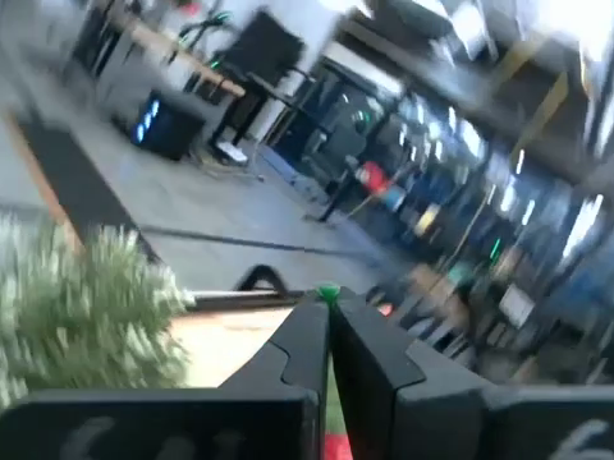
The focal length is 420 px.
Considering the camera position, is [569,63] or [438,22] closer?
[569,63]

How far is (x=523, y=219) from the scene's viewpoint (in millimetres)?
3997

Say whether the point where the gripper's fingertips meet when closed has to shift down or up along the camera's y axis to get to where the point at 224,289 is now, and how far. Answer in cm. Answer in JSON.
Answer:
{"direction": "down", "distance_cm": 32.7}

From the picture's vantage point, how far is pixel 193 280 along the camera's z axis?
89.22 inches

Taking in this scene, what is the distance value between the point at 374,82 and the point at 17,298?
15.664 feet

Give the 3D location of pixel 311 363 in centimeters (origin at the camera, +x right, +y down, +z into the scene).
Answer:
(0.1, 2.1, 6.5)

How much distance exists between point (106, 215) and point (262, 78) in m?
2.57

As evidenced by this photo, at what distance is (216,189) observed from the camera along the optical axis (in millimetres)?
3678

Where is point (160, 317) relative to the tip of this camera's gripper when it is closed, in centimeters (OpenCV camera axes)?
(-9.7, 3.5, 14.4)

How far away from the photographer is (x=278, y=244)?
11.608ft

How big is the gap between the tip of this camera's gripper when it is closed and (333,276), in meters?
3.67

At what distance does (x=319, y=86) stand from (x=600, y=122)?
2.77 metres

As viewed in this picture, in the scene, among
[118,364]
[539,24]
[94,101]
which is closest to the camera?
[118,364]

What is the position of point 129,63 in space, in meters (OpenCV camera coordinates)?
(-1.477, -1.389, 3.374)

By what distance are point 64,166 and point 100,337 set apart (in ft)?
8.53

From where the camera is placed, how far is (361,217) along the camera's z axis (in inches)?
184.63

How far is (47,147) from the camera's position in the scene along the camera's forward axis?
2439 mm

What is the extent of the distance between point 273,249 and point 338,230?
61.64 inches

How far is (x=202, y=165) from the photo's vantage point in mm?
3953

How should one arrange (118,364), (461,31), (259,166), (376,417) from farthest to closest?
(259,166) → (461,31) → (118,364) → (376,417)

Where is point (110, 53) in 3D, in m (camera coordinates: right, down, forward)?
(-1.588, -1.431, 3.264)

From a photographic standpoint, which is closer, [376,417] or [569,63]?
[376,417]

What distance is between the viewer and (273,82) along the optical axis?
4374 mm

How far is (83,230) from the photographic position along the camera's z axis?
2023mm

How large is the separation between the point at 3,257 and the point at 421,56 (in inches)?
187.76

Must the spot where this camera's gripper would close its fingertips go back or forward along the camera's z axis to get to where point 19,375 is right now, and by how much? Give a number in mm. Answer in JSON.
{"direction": "forward", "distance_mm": 72}

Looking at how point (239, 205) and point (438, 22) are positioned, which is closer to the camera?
point (239, 205)
